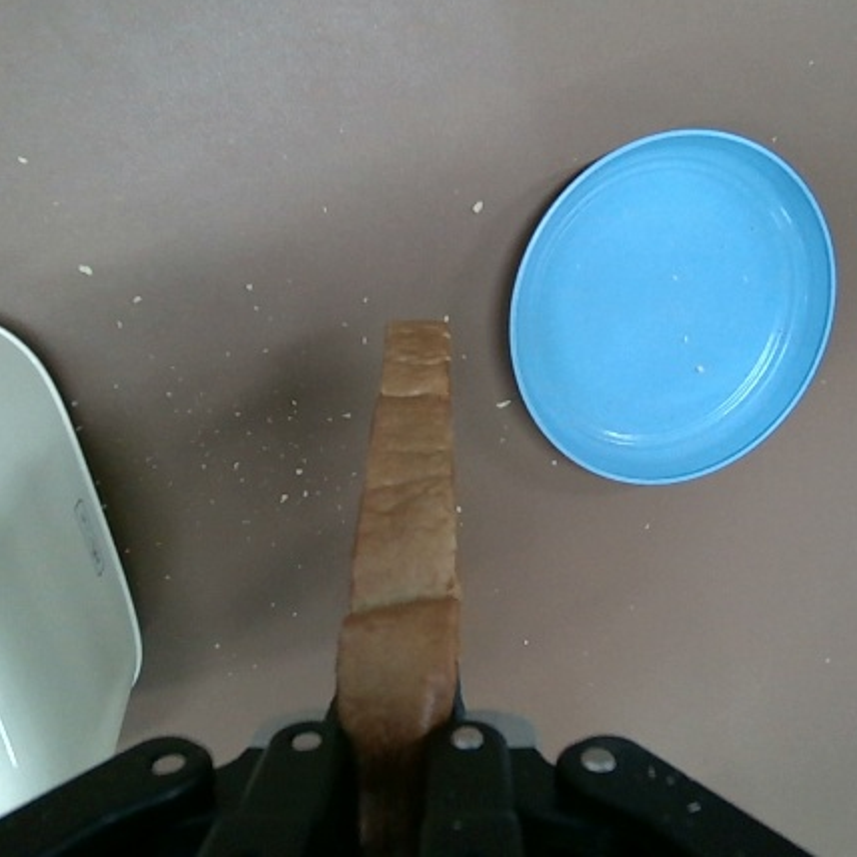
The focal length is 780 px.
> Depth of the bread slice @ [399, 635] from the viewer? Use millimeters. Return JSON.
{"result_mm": 126}
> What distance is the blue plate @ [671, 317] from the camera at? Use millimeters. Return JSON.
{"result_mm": 447}
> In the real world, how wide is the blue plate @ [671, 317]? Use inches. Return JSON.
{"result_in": 7.8}
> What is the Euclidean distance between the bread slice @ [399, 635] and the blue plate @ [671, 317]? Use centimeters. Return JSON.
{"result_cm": 35.7}
